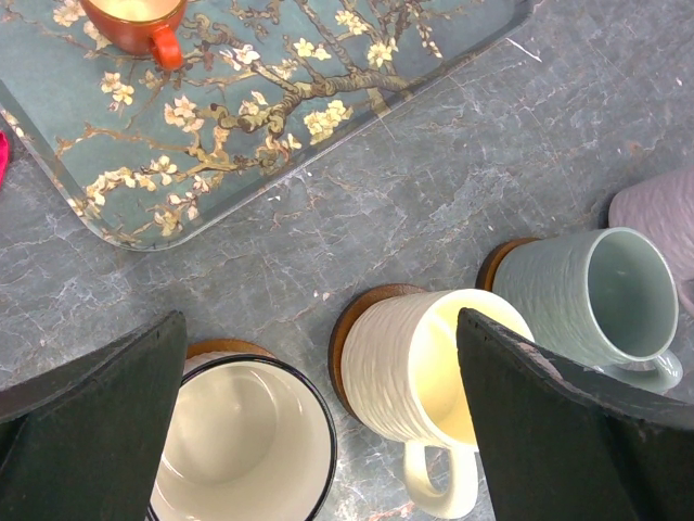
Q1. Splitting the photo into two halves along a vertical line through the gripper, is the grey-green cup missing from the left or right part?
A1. Left

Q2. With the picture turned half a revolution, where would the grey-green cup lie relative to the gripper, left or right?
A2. Left

